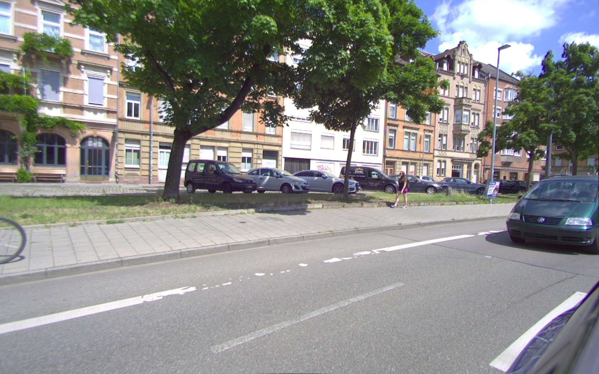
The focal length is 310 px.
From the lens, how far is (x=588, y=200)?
6.94 metres

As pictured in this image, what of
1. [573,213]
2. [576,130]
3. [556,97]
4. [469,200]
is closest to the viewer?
[573,213]

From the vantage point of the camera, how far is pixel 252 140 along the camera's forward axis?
28.4 metres

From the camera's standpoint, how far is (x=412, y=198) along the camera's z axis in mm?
15424

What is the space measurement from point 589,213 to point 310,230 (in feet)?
20.2

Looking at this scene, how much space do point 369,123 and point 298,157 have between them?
10.7 m

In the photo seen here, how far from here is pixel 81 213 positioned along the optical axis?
8.14 m

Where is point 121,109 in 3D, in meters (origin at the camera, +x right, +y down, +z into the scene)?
(-13.05, -5.35, 23.27)

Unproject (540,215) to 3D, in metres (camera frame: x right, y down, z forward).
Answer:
(5.69, 0.71, 7.18)

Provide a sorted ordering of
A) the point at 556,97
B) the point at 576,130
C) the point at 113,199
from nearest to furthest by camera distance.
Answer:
the point at 113,199 < the point at 556,97 < the point at 576,130

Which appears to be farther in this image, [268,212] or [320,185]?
[320,185]

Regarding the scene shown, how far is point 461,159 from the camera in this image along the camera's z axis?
43.6 m

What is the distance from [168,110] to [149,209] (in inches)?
111

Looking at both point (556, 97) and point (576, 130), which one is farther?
point (576, 130)

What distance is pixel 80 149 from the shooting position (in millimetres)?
23259

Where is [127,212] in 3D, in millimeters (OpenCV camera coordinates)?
(-4627, 758, 8522)

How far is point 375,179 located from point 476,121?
1343 inches

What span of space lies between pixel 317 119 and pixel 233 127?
1439cm

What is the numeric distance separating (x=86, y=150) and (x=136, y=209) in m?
17.6

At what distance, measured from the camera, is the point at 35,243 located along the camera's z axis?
5688mm

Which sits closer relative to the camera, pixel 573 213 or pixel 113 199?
pixel 573 213

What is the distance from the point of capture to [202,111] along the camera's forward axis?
9.80 metres

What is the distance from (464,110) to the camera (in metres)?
42.5
